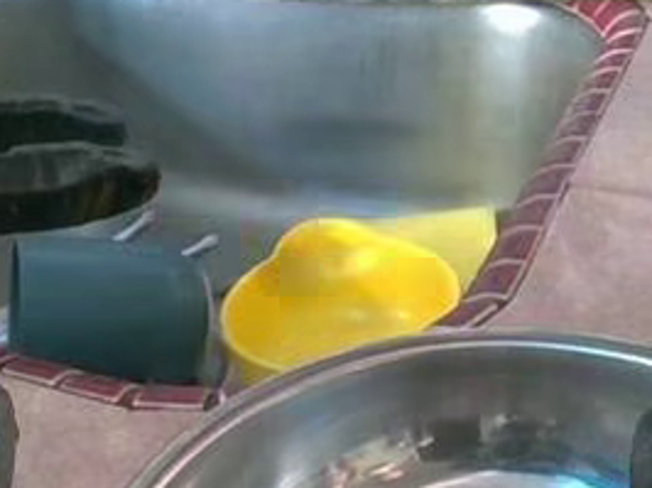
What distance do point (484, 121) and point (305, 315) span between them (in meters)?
0.146

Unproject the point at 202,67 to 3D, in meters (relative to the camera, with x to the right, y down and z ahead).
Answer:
(-0.072, -0.100, 0.576)

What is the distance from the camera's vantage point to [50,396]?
248mm

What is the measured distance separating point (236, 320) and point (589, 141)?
0.174m

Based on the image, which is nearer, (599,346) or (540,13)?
(599,346)

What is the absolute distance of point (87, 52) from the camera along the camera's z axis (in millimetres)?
603

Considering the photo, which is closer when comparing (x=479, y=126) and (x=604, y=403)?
(x=604, y=403)

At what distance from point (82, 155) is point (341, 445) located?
0.155 m

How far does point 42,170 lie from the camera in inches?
11.96

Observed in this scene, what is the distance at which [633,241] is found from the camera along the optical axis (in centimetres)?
29.1

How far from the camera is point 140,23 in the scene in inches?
22.84

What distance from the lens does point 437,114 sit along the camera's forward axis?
0.529 metres

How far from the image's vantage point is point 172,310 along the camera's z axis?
18.44 inches

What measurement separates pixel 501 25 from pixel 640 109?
0.140 metres

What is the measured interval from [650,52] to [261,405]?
10.64 inches

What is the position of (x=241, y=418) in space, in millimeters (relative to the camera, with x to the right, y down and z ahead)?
(-17, 34, 190)

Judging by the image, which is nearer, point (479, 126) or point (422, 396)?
point (422, 396)

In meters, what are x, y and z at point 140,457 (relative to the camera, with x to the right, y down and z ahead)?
(-0.044, 0.050, 0.227)

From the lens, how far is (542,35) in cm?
47.6

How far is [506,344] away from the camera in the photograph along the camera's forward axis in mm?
202

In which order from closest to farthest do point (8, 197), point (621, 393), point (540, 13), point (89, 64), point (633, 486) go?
1. point (633, 486)
2. point (621, 393)
3. point (8, 197)
4. point (540, 13)
5. point (89, 64)

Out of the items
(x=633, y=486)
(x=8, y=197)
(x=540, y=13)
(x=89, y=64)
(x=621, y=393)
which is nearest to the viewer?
(x=633, y=486)

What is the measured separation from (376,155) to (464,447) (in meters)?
0.367
